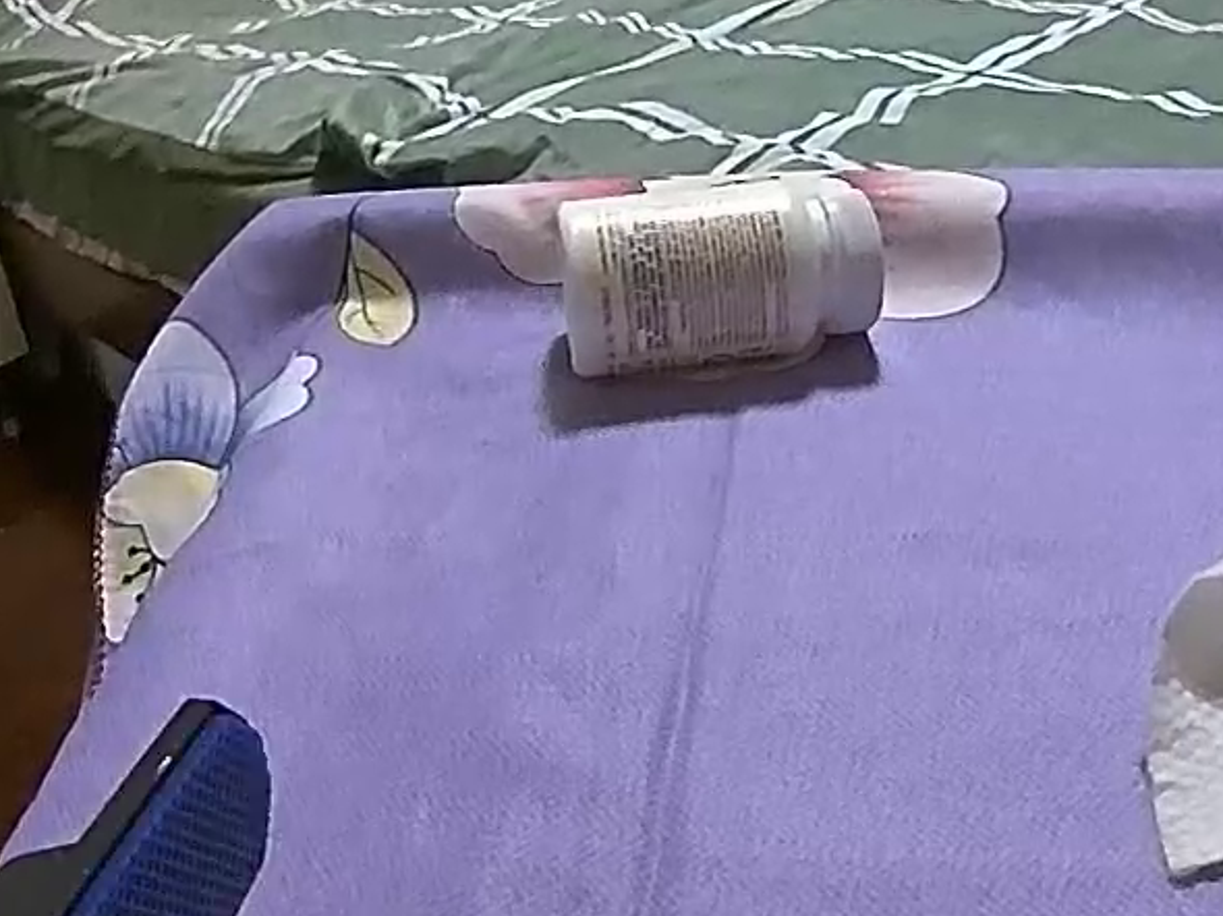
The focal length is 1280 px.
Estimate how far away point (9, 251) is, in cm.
166.5
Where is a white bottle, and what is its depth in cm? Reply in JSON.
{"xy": [703, 270], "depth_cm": 32.9}
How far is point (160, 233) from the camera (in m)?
1.324
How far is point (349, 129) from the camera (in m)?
1.091
